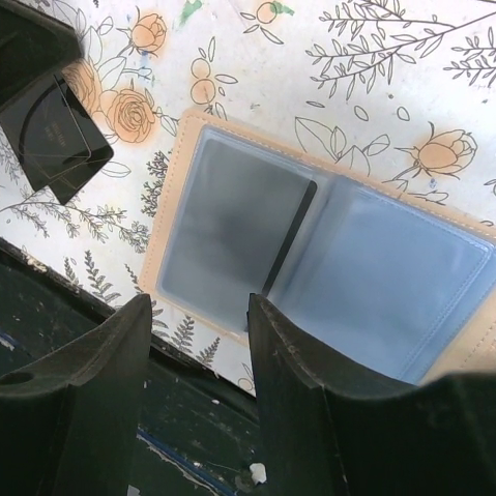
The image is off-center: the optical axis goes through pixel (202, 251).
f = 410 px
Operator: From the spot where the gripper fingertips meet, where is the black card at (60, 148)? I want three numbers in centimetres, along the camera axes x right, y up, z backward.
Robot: [-8.1, 7.9, -8.5]
